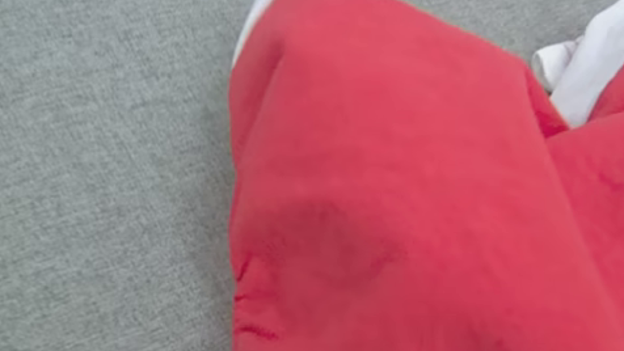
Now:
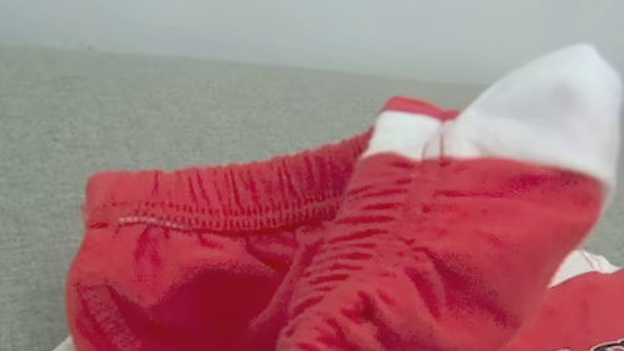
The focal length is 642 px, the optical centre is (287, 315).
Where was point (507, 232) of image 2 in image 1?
moved
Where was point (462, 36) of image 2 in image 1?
out of view
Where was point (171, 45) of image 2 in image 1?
out of view
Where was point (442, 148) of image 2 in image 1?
moved
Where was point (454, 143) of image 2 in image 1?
moved
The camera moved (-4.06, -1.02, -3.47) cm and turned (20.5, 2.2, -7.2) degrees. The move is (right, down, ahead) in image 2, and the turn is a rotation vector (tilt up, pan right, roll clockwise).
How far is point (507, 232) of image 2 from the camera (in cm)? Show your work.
In image 1: it moved, so can't triangulate
Estimated depth ≈ 10.5 cm
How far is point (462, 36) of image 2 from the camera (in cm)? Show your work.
In image 1: out of view, so can't triangulate
Estimated depth ≈ 57.1 cm
